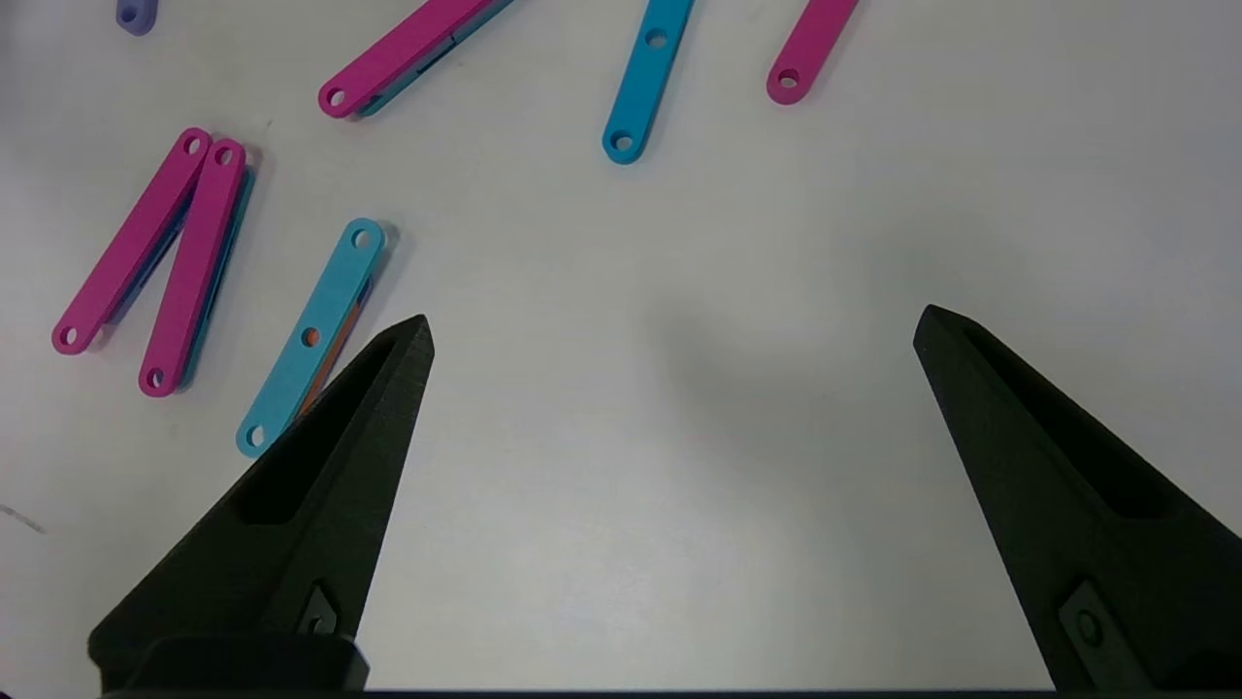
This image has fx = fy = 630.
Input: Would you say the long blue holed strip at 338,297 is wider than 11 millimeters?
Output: yes
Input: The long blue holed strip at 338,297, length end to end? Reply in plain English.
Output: around 117 millimeters
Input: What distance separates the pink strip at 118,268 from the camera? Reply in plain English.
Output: I'd say 307 millimeters.
